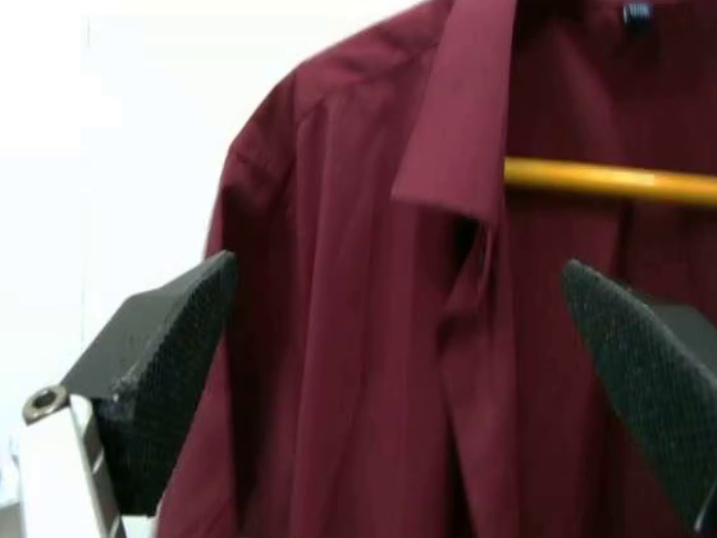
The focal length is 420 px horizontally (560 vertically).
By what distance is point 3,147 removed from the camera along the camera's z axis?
44.7 centimetres

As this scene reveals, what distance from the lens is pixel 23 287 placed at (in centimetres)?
46.0

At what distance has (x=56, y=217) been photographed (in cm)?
47.3

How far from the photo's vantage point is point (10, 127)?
45.0 centimetres

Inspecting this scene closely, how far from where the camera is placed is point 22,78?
454 millimetres

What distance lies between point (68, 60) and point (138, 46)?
0.075 m

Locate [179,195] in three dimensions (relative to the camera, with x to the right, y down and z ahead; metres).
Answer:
(-0.230, -0.071, 0.538)

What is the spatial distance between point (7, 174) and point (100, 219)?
0.298 ft

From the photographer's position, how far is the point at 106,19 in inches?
19.38

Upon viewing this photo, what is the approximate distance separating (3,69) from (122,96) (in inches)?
4.32

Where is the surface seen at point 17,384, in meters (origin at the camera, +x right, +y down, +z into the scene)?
(-0.379, 0.097, 0.462)

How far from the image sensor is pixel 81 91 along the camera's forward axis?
481mm

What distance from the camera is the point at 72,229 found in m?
0.481

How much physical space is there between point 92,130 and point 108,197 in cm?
6.0

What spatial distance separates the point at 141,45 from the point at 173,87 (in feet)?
0.160

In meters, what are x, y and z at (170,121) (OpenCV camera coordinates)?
(-0.238, -0.140, 0.530)

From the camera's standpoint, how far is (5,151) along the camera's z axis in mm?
448

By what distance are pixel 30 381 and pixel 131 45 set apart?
31.4 centimetres
